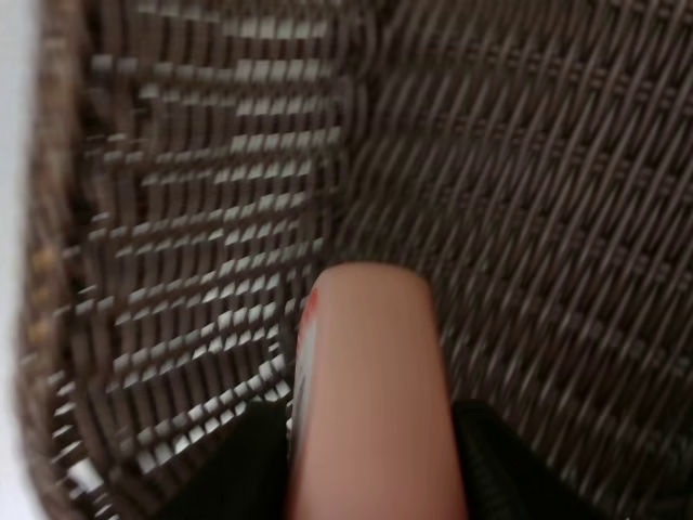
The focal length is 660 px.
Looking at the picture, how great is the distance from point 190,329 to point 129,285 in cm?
2.8

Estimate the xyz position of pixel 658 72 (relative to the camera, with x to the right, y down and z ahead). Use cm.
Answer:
(7.8, -4.6, 16.6)

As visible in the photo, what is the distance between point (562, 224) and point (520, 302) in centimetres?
2.7

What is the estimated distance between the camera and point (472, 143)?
0.193 metres

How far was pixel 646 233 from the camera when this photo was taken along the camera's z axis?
0.175 m

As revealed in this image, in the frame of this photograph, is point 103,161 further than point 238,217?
No

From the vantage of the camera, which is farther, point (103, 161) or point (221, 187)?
point (221, 187)

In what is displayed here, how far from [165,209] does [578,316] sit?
0.120 meters

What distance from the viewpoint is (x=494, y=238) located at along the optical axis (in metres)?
0.196

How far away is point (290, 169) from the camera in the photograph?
203 millimetres

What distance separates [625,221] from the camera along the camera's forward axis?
17.7 centimetres

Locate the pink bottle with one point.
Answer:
(368, 391)

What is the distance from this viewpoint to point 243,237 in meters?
0.203

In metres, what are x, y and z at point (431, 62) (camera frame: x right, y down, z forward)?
(0.025, -0.057, 0.193)

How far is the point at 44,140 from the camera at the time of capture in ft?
0.510

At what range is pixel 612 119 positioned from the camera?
0.570ft

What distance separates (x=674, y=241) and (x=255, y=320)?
0.129 meters
